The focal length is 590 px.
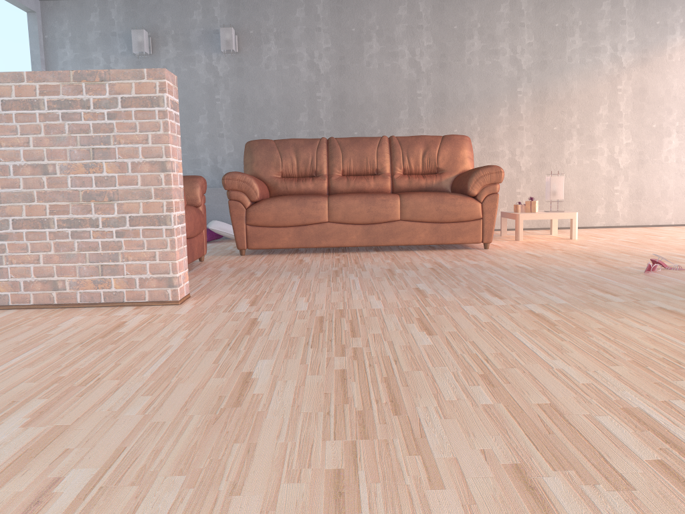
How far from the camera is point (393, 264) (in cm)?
394

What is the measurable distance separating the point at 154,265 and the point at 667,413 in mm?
2122

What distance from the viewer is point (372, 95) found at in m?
6.20

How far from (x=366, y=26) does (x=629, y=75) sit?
2.79m

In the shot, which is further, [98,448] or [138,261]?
[138,261]

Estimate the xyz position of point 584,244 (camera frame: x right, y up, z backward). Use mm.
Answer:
(1967, 101, -4825)

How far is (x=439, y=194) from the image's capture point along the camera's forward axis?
462 cm

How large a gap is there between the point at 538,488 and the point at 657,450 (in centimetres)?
30

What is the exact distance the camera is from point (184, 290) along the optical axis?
112 inches

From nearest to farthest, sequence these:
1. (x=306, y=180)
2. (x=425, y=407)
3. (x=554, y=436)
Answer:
(x=554, y=436) → (x=425, y=407) → (x=306, y=180)

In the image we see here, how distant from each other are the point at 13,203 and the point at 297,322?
1.43 meters

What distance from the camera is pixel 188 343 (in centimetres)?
204

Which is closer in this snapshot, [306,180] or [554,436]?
[554,436]

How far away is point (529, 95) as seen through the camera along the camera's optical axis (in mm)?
6216

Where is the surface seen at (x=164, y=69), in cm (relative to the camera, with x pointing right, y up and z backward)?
(-78, 82, -260)

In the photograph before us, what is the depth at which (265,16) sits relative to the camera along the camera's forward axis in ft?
20.0

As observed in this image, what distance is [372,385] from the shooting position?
157 centimetres

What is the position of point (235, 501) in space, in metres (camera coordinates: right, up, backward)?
(-0.18, -0.41, -1.00)

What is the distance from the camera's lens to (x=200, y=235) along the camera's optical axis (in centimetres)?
417

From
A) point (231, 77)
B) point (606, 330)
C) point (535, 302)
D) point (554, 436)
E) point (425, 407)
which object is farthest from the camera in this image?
point (231, 77)

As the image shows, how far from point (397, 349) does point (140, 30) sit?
524cm

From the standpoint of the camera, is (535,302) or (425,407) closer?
(425,407)

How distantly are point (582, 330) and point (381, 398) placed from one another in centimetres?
96
